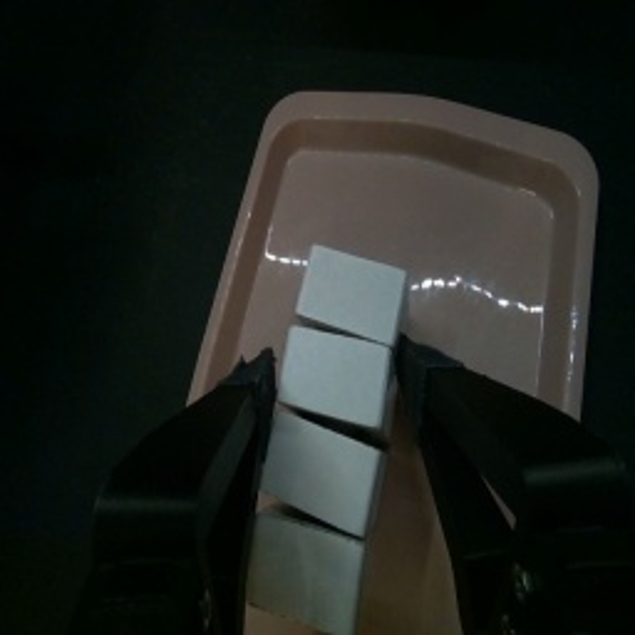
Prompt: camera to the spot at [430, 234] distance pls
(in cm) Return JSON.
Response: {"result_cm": 16.6}

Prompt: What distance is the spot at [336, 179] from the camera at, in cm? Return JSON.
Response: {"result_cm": 17.9}

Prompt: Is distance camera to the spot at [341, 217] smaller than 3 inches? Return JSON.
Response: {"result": false}

